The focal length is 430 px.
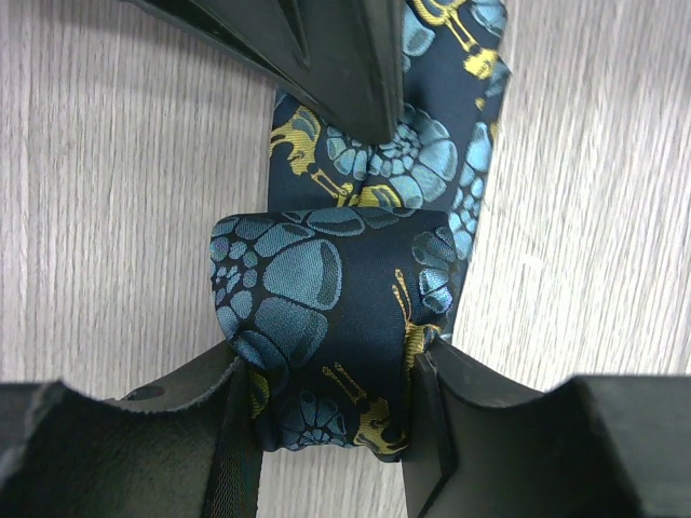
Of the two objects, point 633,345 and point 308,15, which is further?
point 633,345

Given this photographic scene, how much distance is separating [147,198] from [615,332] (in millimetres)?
182

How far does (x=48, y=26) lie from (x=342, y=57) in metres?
0.11

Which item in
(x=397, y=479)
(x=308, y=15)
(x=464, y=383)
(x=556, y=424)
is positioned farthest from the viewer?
(x=397, y=479)

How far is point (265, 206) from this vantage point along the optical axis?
6.05 inches

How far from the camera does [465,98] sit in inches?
5.57

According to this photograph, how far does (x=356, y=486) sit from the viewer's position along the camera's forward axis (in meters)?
0.17

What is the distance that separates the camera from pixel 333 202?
0.483 feet

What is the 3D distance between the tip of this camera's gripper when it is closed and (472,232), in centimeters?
5.6

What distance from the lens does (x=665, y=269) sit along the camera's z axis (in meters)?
0.16

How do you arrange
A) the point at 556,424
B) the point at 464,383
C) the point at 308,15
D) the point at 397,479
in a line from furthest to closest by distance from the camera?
1. the point at 397,479
2. the point at 308,15
3. the point at 464,383
4. the point at 556,424

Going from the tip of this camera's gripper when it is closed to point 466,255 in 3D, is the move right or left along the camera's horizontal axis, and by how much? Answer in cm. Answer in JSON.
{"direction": "right", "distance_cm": 4.6}

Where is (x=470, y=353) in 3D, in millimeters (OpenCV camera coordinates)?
(47, 35, 160)

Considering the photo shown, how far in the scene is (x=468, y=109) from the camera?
142 mm

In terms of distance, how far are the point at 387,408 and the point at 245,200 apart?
89mm

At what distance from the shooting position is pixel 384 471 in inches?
6.50

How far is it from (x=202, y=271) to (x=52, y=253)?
0.06 m

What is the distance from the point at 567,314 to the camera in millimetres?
158

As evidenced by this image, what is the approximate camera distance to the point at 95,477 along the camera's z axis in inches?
1.73

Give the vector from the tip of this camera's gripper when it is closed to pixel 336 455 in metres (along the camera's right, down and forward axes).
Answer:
(-0.001, 0.058, 0.015)

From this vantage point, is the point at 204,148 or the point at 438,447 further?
the point at 204,148

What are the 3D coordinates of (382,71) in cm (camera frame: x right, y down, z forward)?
(1.0, -5.0, 11.2)

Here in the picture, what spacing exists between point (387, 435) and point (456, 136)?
0.10 metres

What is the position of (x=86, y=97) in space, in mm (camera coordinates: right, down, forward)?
(-93, -59, 150)

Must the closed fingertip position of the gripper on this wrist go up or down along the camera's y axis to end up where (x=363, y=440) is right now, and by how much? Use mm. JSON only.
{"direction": "down", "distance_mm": 27}

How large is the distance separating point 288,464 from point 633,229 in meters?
0.16
